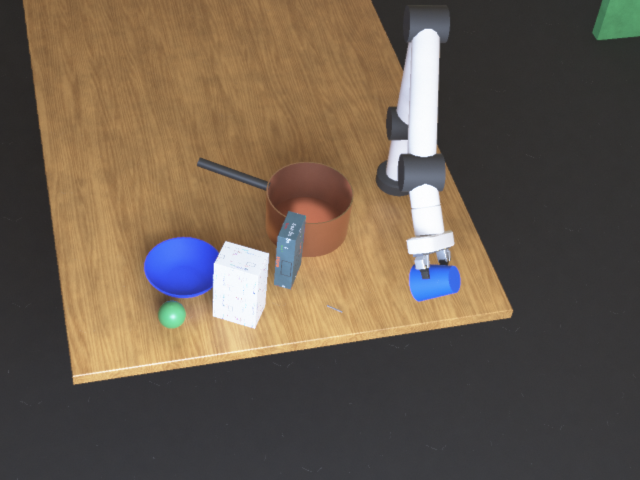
distance camera to the bowl at [181, 267] (centimeters): 259
camera-to-pot at [304, 197] distance (centimeters): 277
the ball at [171, 314] camera range (centimeters): 244
the cup at [436, 283] depth (centimeters): 237
the surface at [281, 241] vs the surface at [547, 104] nearer: surface at [281, 241]
the surface at [148, 70] depth value (centimeters): 305
